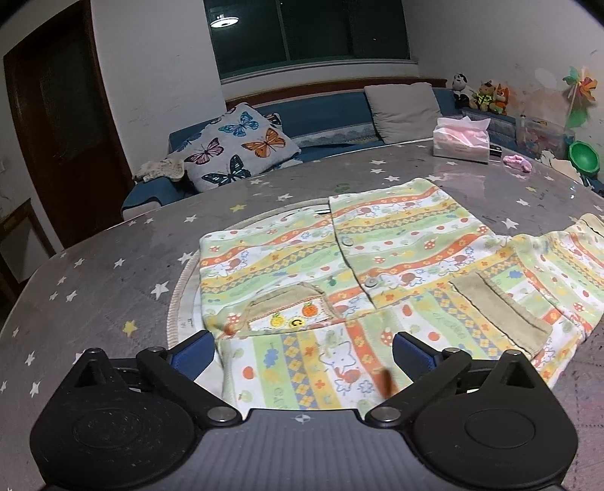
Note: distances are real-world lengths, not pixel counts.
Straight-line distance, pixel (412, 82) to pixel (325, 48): 0.893 m.
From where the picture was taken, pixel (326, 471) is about 0.040 m away.
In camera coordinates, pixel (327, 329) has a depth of 0.198 m.
